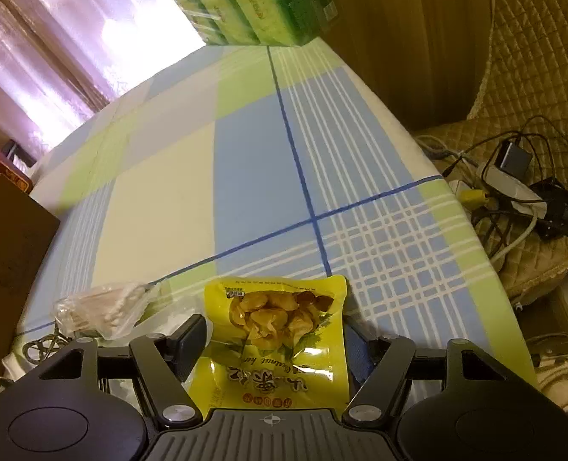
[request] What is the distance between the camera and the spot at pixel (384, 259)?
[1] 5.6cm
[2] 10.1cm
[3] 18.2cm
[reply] 3
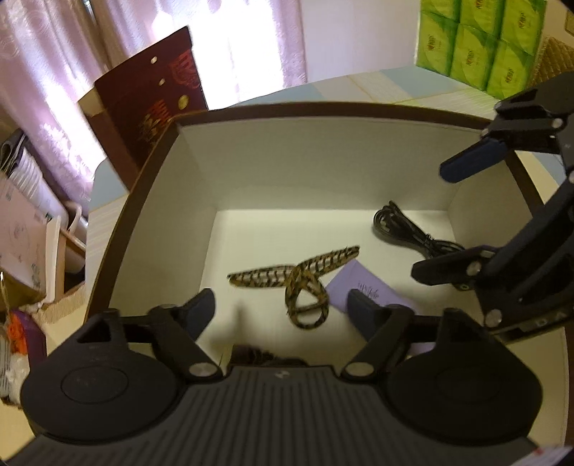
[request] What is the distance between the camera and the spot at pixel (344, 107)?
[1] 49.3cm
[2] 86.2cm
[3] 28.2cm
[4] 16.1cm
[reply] 4
